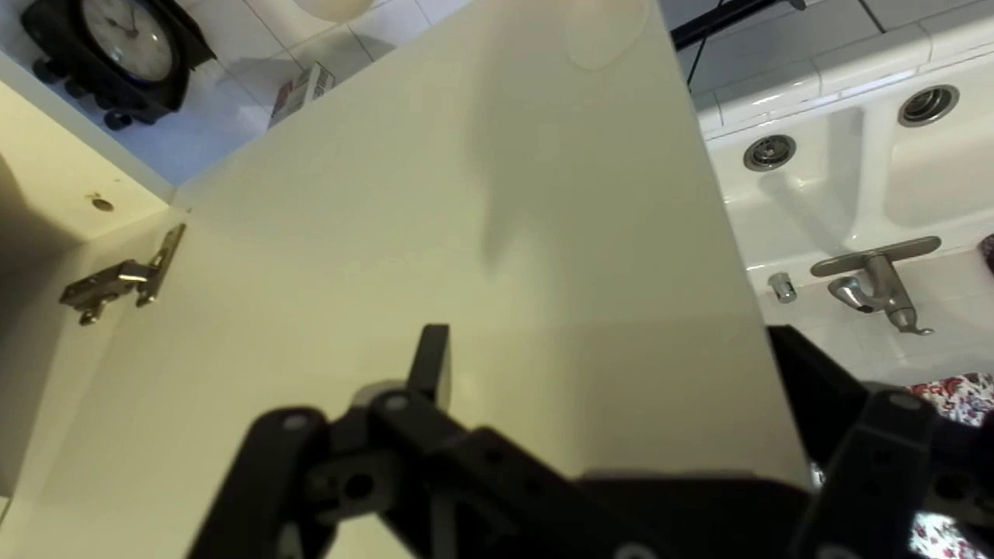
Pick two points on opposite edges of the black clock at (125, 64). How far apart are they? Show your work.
Actual size ≈ 22.5 cm
Opposite edges: (33, 64), (198, 64)
Size in the image = 198 - 33 = 165 px
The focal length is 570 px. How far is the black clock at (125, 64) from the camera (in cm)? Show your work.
Depth = focal length · actual size / size in the image = 570 · 22.5 / 165 = 77.7 cm
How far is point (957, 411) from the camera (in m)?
1.30
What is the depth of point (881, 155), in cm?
115.5
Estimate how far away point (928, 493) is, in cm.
11.3
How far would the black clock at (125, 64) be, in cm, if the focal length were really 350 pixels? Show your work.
Depth = focal length · actual size / size in the image = 350 · 22.5 / 165 = 47.7 cm
